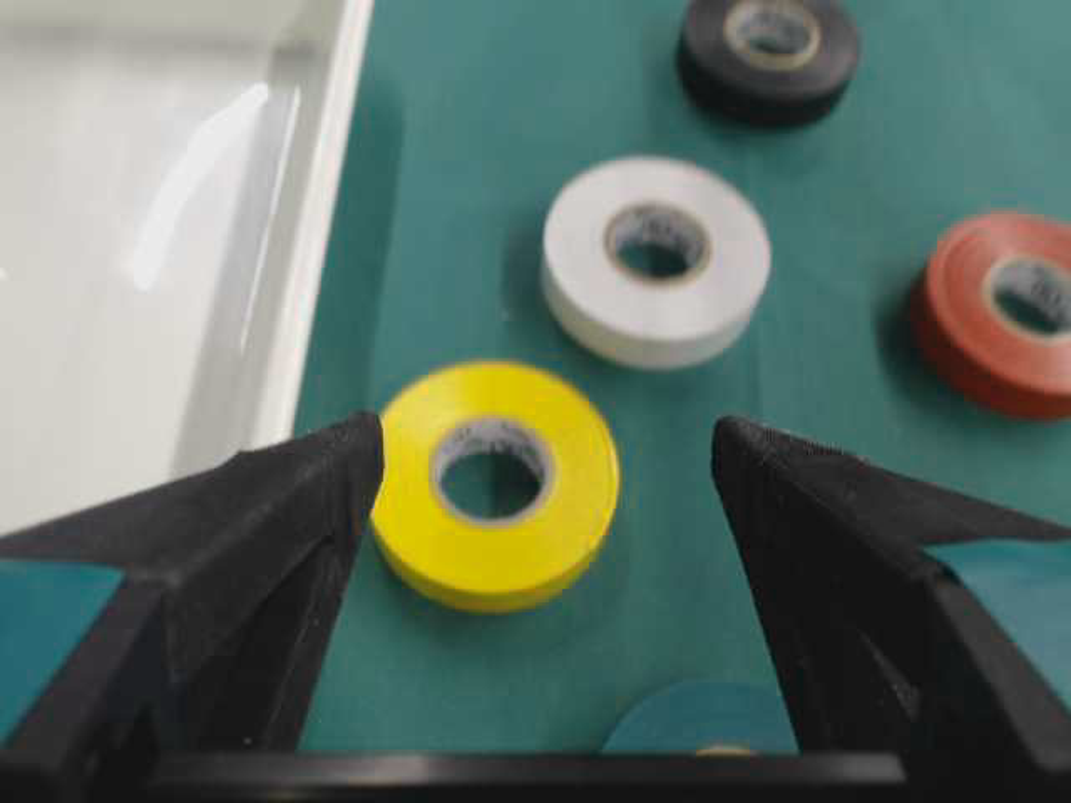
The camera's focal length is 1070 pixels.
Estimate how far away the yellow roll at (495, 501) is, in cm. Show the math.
Real span ≈ 7.5 cm
Edge pixels: (484, 612), (510, 364)
Apparent span = √((510 - 484)² + (612 - 364)²) = 249 px
Depth = focal length × real span / apparent span = 1070 × 7.5 / 249 = 32.2 cm
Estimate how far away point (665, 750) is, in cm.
27.4
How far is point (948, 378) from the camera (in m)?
0.354
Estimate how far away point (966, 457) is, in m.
0.343
